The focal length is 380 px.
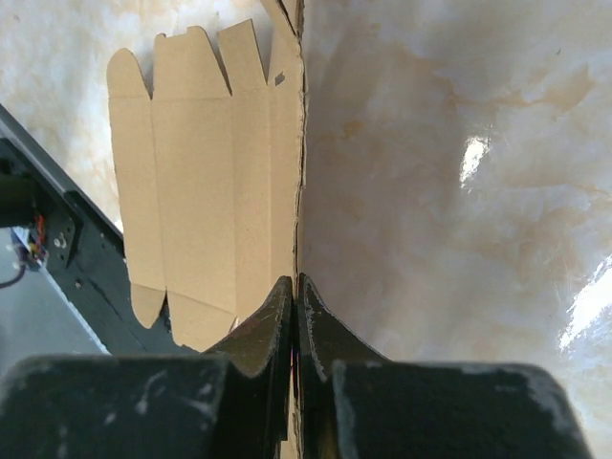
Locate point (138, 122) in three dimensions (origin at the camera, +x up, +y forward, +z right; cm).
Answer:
(9.0, 30.5, -13.8)

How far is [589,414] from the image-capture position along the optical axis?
18.9 cm

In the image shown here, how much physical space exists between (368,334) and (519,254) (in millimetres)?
105

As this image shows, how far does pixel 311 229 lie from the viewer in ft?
0.854

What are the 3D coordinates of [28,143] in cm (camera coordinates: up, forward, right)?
(10.9, 45.6, -34.2)

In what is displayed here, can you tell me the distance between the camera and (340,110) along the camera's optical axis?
23.6 cm

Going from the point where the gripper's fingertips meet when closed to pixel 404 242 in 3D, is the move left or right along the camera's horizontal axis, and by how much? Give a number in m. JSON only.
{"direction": "right", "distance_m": 0.063}

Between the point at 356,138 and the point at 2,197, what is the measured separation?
408 mm

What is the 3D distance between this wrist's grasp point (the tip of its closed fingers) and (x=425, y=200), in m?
0.107

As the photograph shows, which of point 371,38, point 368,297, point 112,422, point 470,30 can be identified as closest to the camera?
point 112,422

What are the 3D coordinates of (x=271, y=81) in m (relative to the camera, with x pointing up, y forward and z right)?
(0.096, 0.237, -0.022)

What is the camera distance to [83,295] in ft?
1.407

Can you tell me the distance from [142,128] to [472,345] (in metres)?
0.289

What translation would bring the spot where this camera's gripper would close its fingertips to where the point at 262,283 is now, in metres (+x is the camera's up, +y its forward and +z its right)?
(-0.017, 0.125, -0.028)

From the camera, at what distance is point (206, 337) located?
319mm

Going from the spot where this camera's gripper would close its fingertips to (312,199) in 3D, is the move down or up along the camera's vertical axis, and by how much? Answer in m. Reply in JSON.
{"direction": "up", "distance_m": 0.043}

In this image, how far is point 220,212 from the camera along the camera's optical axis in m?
0.281

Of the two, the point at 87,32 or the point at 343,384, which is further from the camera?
the point at 87,32

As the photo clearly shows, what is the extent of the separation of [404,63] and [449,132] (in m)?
0.048

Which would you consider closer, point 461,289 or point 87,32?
point 461,289

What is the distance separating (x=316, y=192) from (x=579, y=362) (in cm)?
17.4

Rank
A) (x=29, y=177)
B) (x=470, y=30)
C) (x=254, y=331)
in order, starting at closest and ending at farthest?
(x=254, y=331)
(x=470, y=30)
(x=29, y=177)

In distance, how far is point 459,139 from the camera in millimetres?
202

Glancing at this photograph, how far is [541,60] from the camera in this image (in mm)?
178

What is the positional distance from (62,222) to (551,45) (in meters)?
0.470

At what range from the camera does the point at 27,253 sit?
499mm

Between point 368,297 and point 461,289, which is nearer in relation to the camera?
point 461,289
